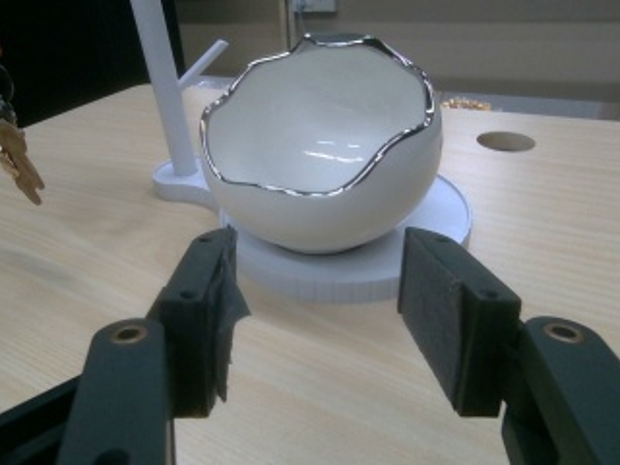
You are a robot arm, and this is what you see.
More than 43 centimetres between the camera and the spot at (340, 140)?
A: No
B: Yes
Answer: A: No
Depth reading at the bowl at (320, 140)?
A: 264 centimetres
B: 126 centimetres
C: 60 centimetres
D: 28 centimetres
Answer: D: 28 centimetres
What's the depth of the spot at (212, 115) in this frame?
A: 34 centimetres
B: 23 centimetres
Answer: B: 23 centimetres
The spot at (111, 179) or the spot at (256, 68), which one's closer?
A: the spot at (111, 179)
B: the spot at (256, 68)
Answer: B: the spot at (256, 68)
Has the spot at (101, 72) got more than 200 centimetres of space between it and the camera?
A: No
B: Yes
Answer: A: No
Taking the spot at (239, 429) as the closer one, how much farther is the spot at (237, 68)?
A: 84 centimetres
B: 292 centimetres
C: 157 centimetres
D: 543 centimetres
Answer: C: 157 centimetres
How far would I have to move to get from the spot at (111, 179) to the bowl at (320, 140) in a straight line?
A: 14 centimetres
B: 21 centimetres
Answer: B: 21 centimetres
